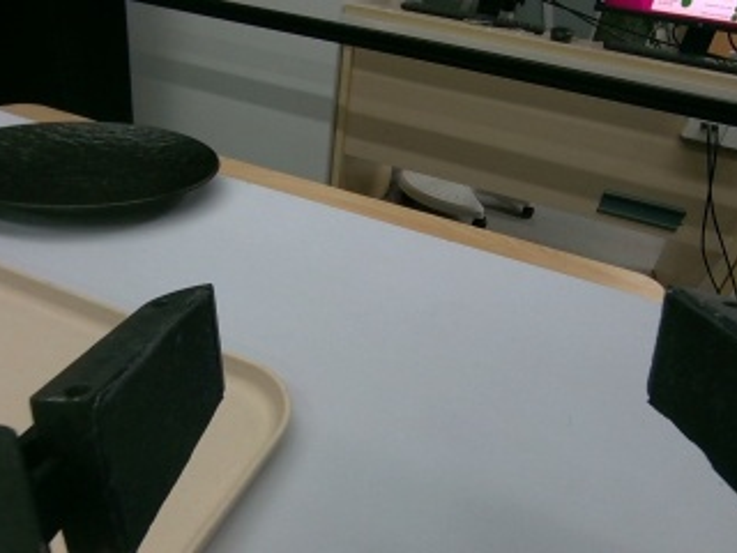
20 centimetres — is the surface at (146,137) closer than that to the camera? Yes or no?

No.

Locate a wooden desk with one point. (Use 'missing' if it's out of view.)

(546,104)

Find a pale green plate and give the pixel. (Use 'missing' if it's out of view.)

missing

What's the depth to the surface at (588,192)? Write numbers in words.

One hundred thirty centimetres.

Point to a plate. (Use 'missing' if it's out of view.)

(65,162)

